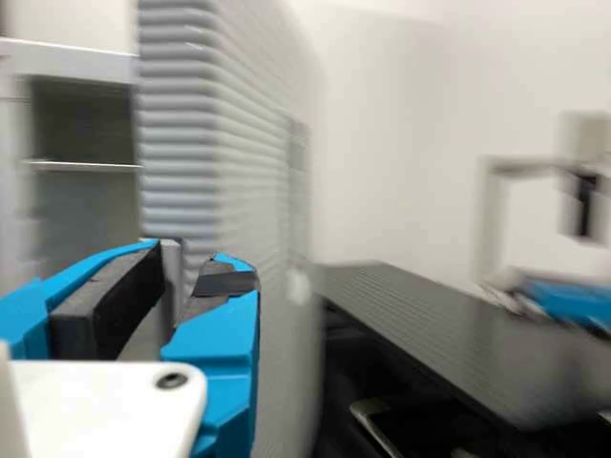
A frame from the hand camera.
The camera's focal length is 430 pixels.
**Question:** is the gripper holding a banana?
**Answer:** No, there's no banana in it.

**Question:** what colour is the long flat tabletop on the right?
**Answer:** The tabletop is dark, nearly black.

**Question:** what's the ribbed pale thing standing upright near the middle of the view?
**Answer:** It looks like a tambour-style cabinet door or side with horizontal ridges.

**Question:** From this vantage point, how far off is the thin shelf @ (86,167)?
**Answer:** approximately 416 mm

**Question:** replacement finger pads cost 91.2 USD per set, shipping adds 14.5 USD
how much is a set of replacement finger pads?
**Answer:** 91.2 USD

